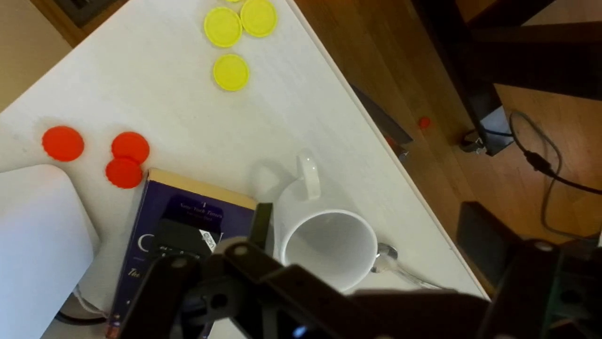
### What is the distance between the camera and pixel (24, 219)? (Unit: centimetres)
Roughly 24.7 centimetres from the viewpoint.

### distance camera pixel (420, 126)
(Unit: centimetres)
It's about 103.8 centimetres away.

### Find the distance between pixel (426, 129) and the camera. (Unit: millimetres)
It's about 1043 millimetres away.

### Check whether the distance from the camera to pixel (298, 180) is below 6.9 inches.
No

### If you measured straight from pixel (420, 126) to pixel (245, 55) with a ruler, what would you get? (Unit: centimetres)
~83.1 centimetres

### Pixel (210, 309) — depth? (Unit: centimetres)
Roughly 11.3 centimetres.

